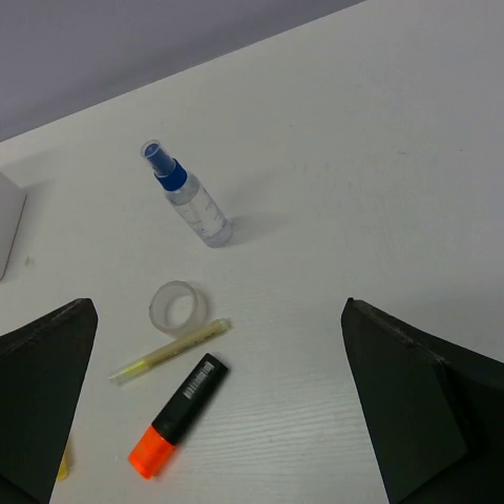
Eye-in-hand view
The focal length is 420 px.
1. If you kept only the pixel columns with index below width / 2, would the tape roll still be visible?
Yes
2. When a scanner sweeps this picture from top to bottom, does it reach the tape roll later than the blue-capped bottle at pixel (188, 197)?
Yes
